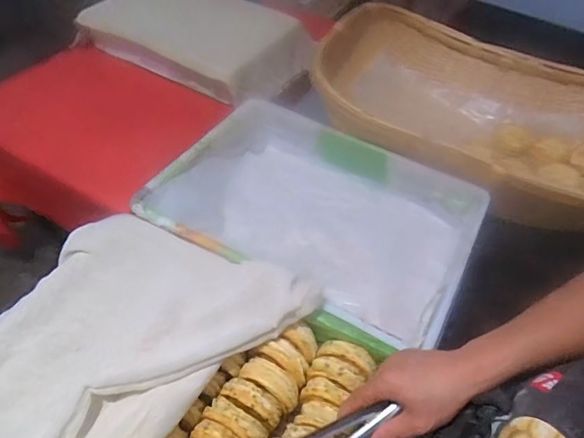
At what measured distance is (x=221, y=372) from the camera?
646mm

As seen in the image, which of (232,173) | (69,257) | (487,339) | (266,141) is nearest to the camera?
(487,339)

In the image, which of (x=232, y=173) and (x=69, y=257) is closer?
(x=69, y=257)

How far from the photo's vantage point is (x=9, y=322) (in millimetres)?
647

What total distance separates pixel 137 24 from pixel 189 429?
3.677 feet

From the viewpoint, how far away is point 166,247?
28.78 inches

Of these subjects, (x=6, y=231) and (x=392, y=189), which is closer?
(x=392, y=189)

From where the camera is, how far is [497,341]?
0.459m

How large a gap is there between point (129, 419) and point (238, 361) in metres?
0.167

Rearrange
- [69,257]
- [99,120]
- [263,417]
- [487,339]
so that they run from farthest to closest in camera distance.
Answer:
[99,120] → [69,257] → [263,417] → [487,339]

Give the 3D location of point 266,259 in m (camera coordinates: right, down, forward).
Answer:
(-0.050, 0.082, 0.833)

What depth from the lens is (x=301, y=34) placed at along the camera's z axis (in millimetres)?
1450

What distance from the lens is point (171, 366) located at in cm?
60.3

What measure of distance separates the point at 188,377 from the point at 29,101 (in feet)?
3.819

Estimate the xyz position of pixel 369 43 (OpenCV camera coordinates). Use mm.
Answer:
(211, -476, 1116)

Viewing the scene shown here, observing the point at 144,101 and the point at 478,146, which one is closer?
the point at 478,146

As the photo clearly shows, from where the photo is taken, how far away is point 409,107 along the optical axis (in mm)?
1233

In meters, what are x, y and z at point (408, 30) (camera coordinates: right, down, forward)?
(0.327, -0.529, 1.150)

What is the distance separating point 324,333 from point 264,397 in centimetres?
13.7

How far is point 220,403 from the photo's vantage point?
0.598m

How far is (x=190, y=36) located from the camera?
1262 mm

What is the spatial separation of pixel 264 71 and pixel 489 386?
1.191 m

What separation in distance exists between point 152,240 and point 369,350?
16.16 inches
